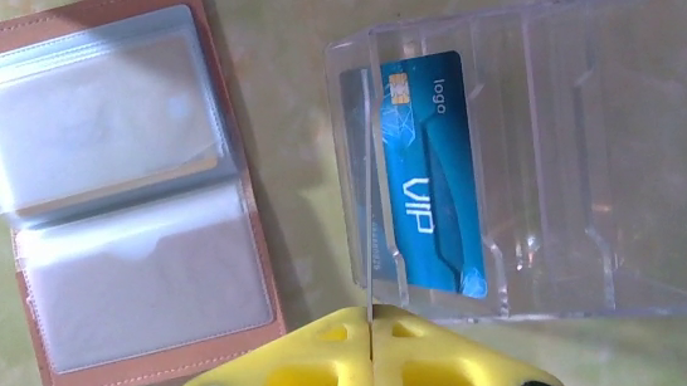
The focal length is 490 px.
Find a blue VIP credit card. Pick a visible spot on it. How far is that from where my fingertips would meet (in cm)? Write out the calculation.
Where the fingertips would meet: at (370, 330), depth ≈ 9.3 cm
Blue VIP credit card: at (430, 174), depth ≈ 17.5 cm
Ahead = object depth − fingertip depth = 17.5 − 9.3 = 8.2 cm
Right of the fingertips ≈ 2.3 cm
Down from the fingertips ≈ -2.4 cm
Total distance = √(ahead² + right² + down²) = √(8.2² + 2.3² + (-2.4)²) = 8.8 cm
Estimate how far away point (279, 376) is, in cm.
7.1
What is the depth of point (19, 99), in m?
0.192
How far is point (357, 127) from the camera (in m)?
0.200
